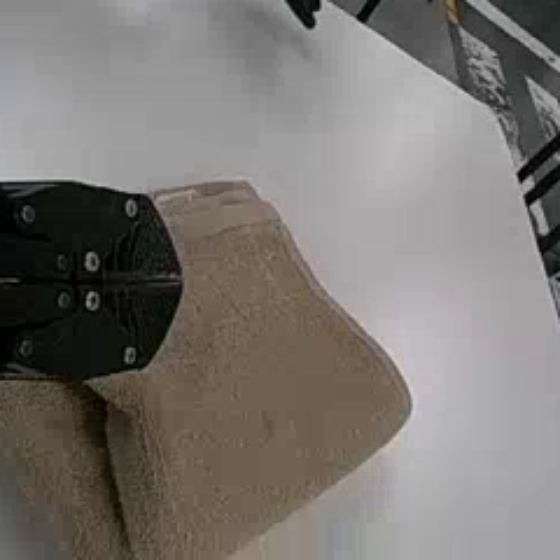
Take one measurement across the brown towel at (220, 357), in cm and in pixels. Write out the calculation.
True size ≈ 14.6 cm
Endpoints: (107, 445), (316, 284)
Size in pixels = √((316 − 107)² + (445 − 284)²) = 264 px
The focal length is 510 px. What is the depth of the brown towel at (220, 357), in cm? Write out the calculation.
Distance = focal length × true size ÷ size in pixels = 510 × 14.6 ÷ 264 = 28.2 cm
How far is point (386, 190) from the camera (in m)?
0.50
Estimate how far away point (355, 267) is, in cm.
41.2
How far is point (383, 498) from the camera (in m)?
0.31
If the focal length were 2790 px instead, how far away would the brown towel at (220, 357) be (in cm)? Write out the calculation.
Distance = focal length × true size ÷ size in pixels = 2790 × 14.6 ÷ 264 = 154.3 cm
